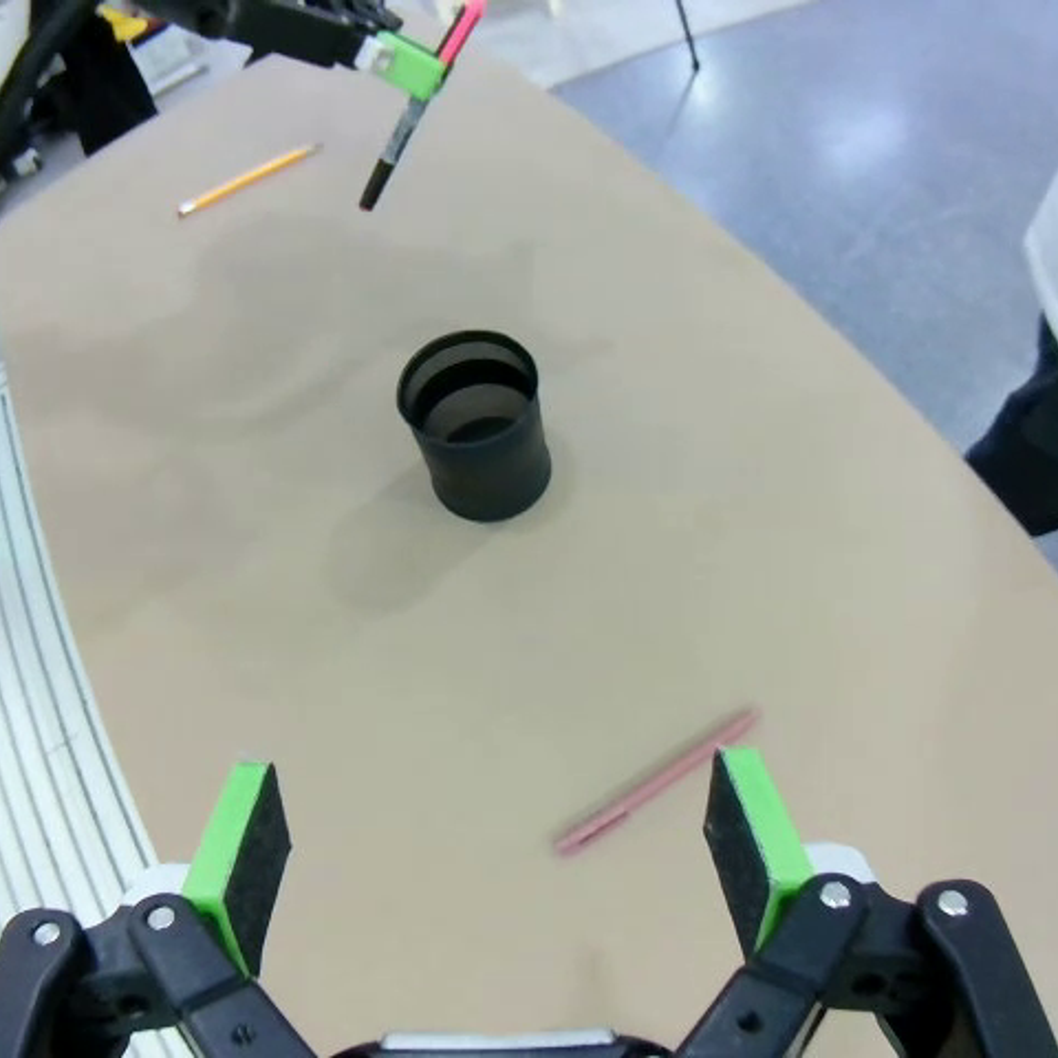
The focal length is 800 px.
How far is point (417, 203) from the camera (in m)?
0.664
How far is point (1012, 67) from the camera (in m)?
2.056
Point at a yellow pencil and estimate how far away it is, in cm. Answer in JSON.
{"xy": [234, 186], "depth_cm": 71.5}
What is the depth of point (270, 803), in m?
0.131
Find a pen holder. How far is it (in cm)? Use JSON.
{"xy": [470, 408], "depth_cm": 52.6}
